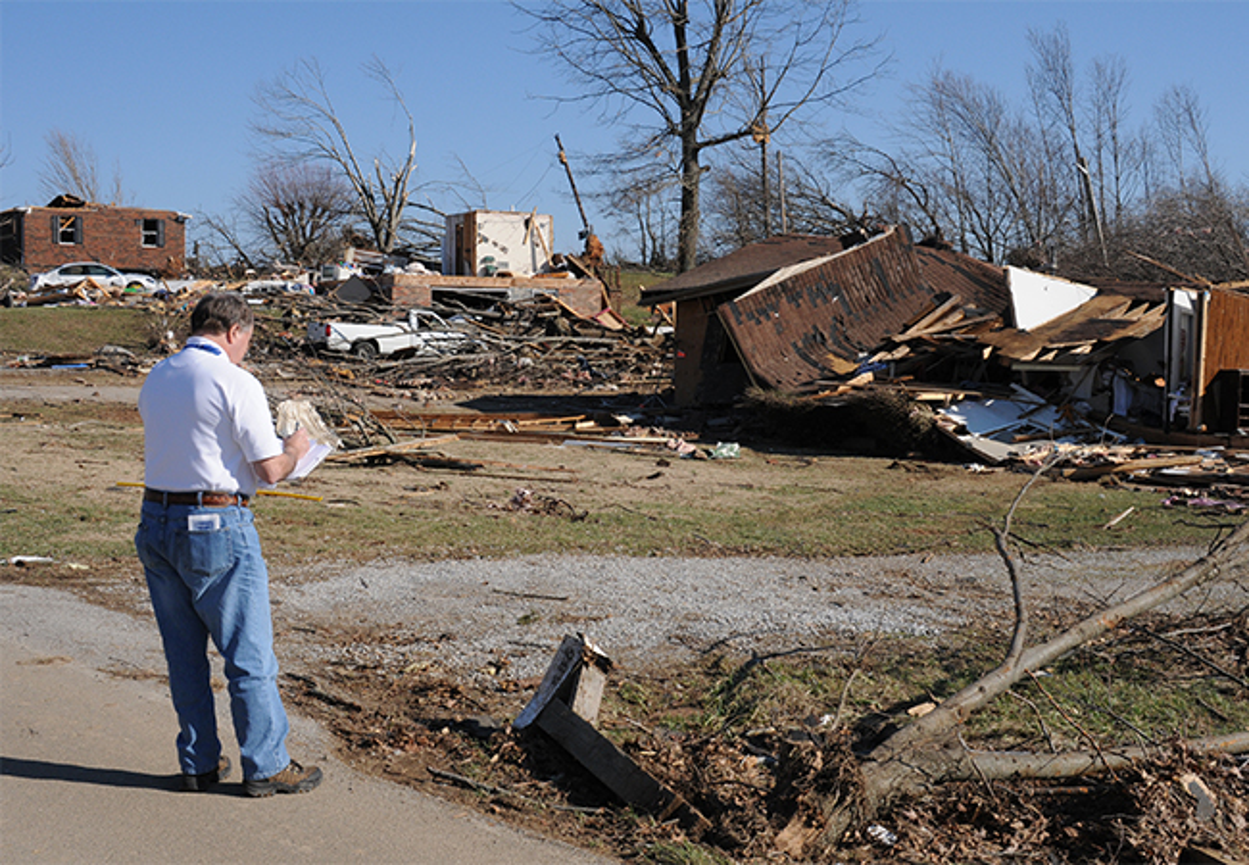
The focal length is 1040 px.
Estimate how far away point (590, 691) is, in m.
4.359
